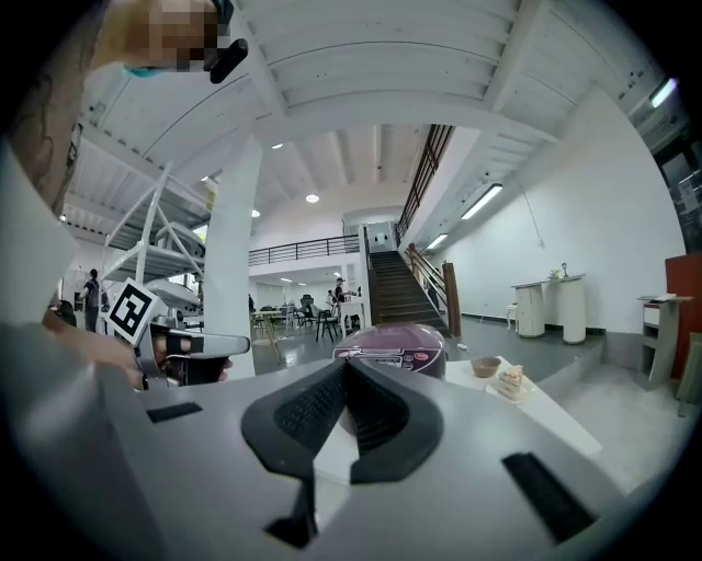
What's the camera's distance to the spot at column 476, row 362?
0.5 metres

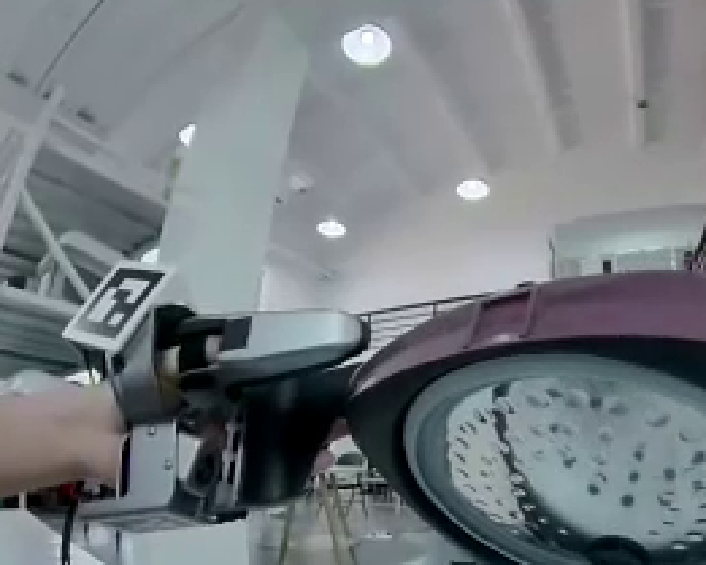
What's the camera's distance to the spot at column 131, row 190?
1.4 metres

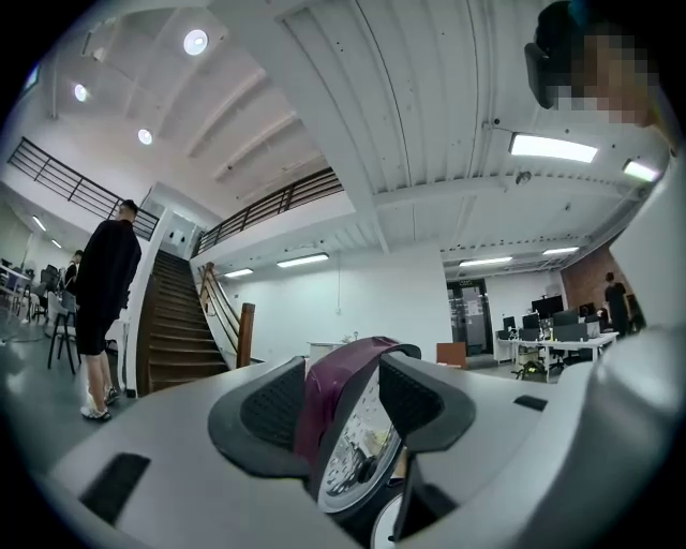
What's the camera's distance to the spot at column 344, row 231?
2.7 metres

